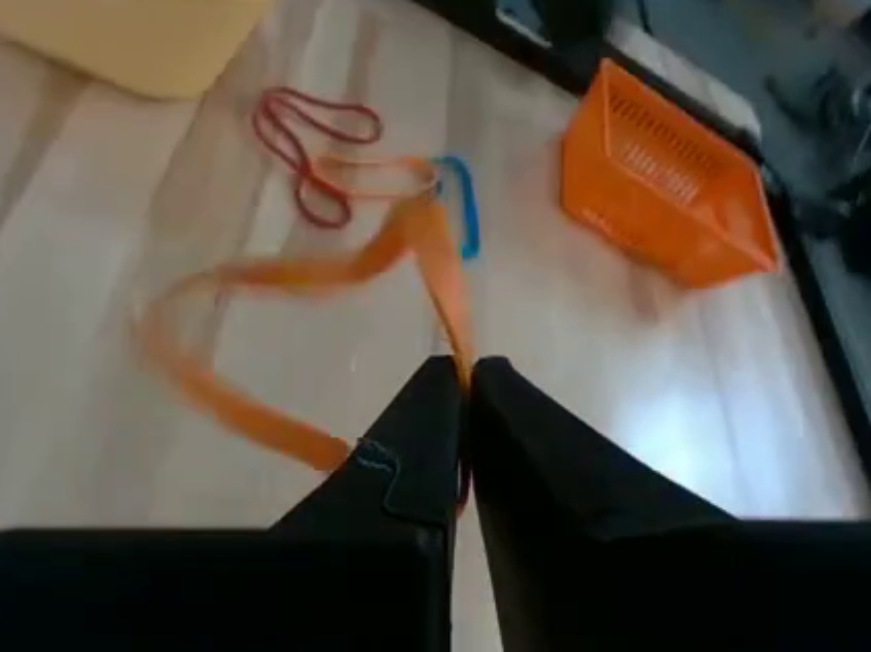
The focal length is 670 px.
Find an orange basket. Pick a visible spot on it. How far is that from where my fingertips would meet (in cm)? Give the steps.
Where the fingertips would meet: pixel (475, 392), depth ≈ 10.9 cm
Orange basket: pixel (657, 215), depth ≈ 41.7 cm
Ahead = object depth − fingertip depth = 41.7 − 10.9 = 30.8 cm
Right of the fingertips ≈ 14.3 cm
Down from the fingertips ≈ -5.7 cm
Distance = √(ahead² + right² + down²) = √(30.8² + 14.3² + (-5.7)²) = 34.4 cm
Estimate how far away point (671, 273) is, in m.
0.458
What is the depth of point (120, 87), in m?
0.301
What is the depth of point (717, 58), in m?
3.415
